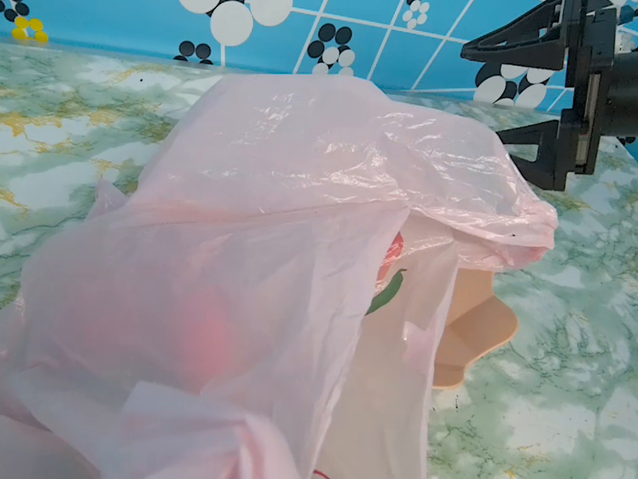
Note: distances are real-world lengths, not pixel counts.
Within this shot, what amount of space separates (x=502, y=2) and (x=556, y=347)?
0.46 m

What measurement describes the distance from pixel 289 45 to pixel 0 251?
44.1 centimetres

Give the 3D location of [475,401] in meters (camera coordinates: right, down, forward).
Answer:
(0.137, 0.135, 0.420)

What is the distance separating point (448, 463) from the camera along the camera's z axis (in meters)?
0.38

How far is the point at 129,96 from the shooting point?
1.613ft

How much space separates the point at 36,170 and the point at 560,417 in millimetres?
527

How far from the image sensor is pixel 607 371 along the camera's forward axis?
500 mm

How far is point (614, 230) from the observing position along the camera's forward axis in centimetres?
66.6

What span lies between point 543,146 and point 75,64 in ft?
1.58

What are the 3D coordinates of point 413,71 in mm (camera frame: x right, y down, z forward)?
(142, -241, 723)

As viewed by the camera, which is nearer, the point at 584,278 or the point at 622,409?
the point at 622,409

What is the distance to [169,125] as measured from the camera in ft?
1.59

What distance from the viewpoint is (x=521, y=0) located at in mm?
685

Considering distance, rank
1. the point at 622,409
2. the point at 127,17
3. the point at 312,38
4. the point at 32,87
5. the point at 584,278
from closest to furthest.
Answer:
1. the point at 32,87
2. the point at 622,409
3. the point at 127,17
4. the point at 584,278
5. the point at 312,38

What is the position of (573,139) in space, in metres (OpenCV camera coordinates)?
(0.189, -0.070, 0.365)

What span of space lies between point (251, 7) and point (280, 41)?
6.1cm

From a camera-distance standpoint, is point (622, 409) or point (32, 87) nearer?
point (32, 87)

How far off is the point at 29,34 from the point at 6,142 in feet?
0.62

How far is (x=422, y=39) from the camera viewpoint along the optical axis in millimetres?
685

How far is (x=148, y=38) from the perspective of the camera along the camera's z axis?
0.56 m

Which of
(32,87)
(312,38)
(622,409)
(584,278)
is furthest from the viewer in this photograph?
(312,38)

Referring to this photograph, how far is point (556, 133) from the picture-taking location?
404 millimetres

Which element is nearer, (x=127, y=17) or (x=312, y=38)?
(x=127, y=17)
